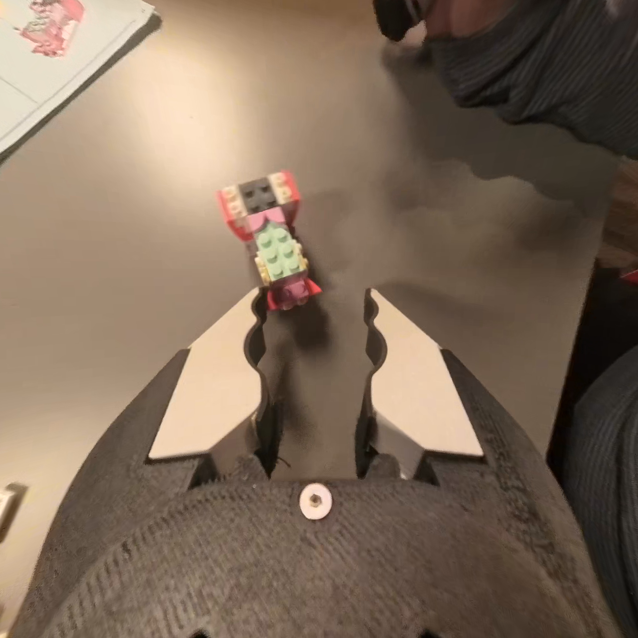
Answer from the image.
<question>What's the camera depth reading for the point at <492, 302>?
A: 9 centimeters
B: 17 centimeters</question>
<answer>B: 17 centimeters</answer>
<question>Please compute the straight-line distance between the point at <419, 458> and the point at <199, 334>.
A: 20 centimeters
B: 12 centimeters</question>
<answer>B: 12 centimeters</answer>
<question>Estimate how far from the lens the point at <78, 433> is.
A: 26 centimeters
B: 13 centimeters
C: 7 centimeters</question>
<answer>B: 13 centimeters</answer>
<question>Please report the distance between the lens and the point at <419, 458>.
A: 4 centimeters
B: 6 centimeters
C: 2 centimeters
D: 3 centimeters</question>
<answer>B: 6 centimeters</answer>
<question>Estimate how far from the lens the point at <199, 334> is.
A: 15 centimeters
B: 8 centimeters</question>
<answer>A: 15 centimeters</answer>
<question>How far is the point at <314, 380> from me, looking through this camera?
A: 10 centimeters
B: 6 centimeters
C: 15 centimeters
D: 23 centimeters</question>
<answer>C: 15 centimeters</answer>
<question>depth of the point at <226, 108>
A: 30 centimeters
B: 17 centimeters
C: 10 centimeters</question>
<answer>B: 17 centimeters</answer>
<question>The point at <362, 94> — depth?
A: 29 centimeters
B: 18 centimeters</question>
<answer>B: 18 centimeters</answer>
